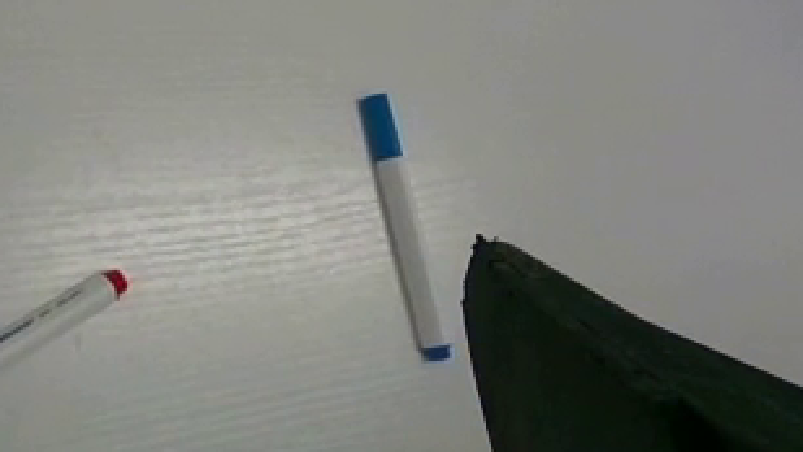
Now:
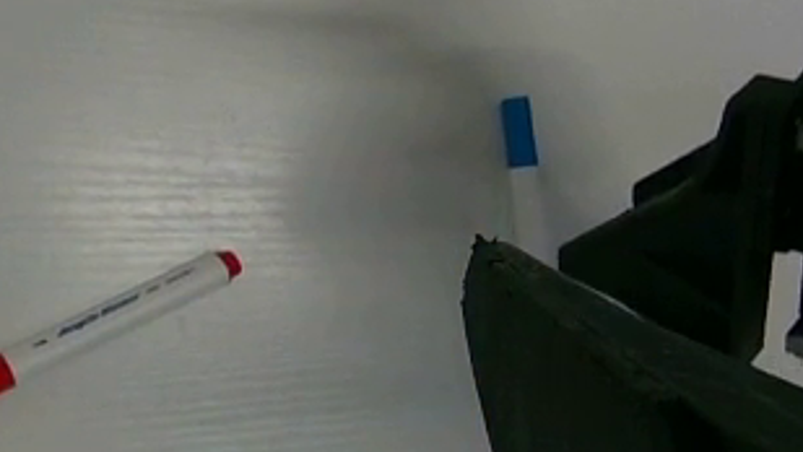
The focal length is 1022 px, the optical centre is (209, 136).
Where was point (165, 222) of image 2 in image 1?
[51, 249]
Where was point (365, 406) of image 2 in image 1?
[262, 400]
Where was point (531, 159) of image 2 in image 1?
[395, 151]
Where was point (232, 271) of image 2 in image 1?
[119, 289]
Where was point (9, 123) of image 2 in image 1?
out of view
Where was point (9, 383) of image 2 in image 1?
out of view
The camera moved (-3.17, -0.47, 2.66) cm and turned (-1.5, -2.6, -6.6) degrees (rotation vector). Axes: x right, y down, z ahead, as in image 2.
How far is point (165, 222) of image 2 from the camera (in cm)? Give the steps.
Same point in image 1: (51, 249)
Lens distortion: small
Without the rotation = (51, 249) rotated by (1.5, 2.6, 6.6) degrees = (88, 205)
Disparity in x = 88 - 165 = -77 px
Pixels from centre = 88 - 209 = -121 px
Depth = (focal length * move right - pixels from centre * move ahead) / disparity = (1022 * (-3.17) - (-121) * 2.66) / (-77) = (-3239.74 - (-321.86)) / (-77) = -2917.88 / (-77) = 37.9 cm
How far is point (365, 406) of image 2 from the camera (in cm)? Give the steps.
Same point in image 1: (262, 400)
Lens distortion: small
Without the rotation = (262, 400) rotated by (1.5, 2.6, 6.6) degrees = (279, 379)
Disparity in x = 279 - 365 = -86 px
Pixels from centre = 279 - 209 = 70 px
Depth = (focal length * move right - pixels from centre * move ahead) / disparity = (1022 * (-3.17) - 70 * 2.66) / (-86) = (-3239.74 - 186.2) / (-86) = -3425.94 / (-86) = 39.8 cm
